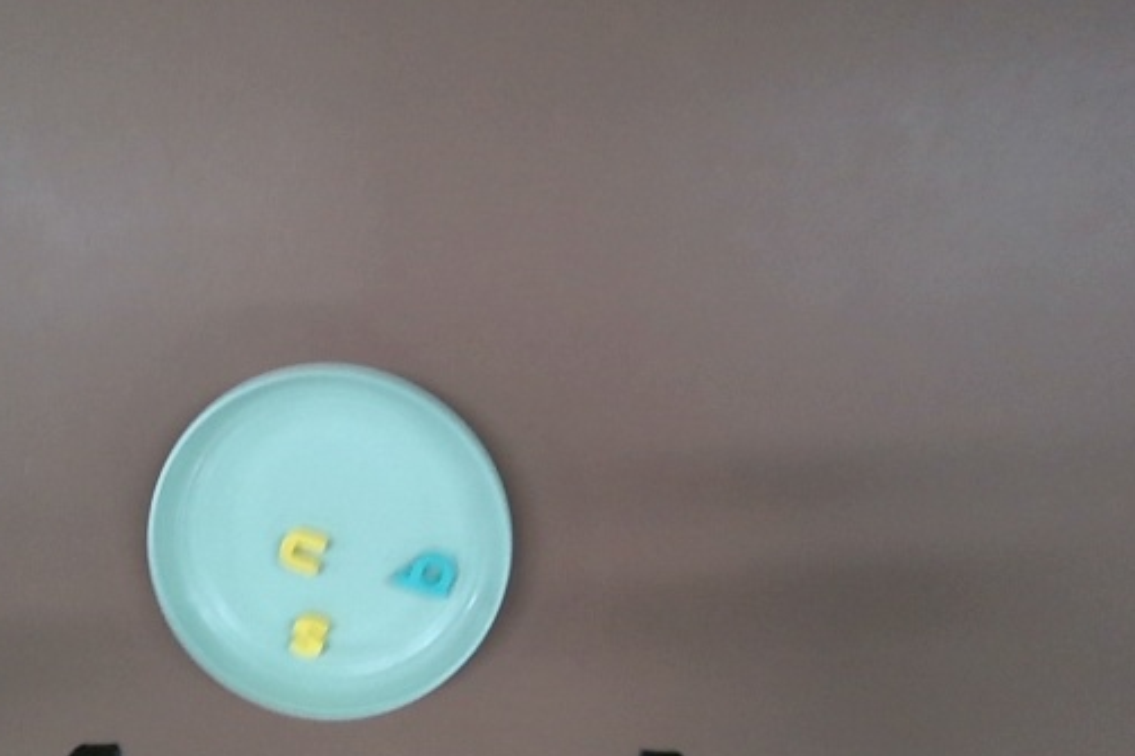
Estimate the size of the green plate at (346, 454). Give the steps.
Real span ≈ 19.8 cm
Opposite edges: (150, 542), (511, 542)
Span in the image = 511 - 150 = 361 px
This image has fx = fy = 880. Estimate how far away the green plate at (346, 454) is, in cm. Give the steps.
Depth = focal length * real span / span in the image = 880 * 19.8 / 361 = 48.3 cm
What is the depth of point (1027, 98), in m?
0.46
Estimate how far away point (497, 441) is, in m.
0.49
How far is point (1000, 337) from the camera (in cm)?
48.1
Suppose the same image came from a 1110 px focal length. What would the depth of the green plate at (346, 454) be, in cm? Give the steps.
Depth = focal length * real span / span in the image = 1110 * 19.8 / 361 = 60.9 cm
